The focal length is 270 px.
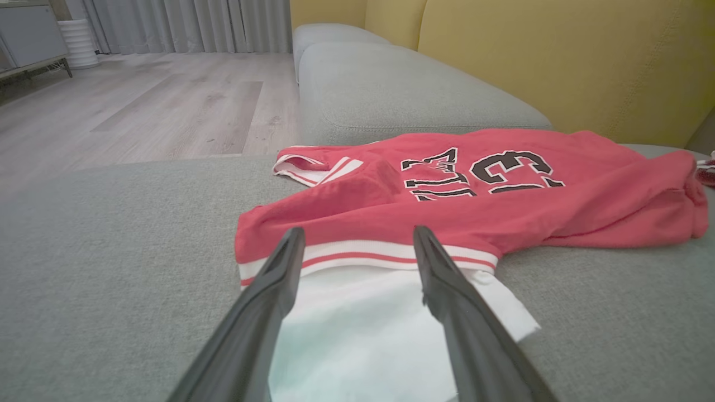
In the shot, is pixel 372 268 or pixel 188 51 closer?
pixel 372 268

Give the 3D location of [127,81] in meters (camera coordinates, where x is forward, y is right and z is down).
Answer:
(1.871, -1.641, -0.936)

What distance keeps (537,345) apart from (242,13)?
3637 mm

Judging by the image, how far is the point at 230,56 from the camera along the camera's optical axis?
275.8 centimetres

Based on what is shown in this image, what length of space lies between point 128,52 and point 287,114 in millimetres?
2660

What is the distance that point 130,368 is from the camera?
126 mm

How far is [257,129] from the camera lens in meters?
1.29

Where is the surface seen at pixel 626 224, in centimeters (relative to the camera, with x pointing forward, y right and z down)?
(20.6, 21.3, 1.0)

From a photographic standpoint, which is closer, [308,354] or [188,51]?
[308,354]

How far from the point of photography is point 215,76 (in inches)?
81.41

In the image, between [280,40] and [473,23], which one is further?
[280,40]

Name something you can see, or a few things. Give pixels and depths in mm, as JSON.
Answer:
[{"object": "yellow backrest", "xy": [558, 55], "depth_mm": 644}]

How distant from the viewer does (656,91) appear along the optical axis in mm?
503

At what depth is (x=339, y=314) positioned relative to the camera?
0.14 metres

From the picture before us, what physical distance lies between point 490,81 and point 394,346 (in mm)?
992

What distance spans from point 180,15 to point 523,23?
332.3 cm

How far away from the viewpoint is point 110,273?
169 millimetres

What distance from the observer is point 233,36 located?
9.423ft
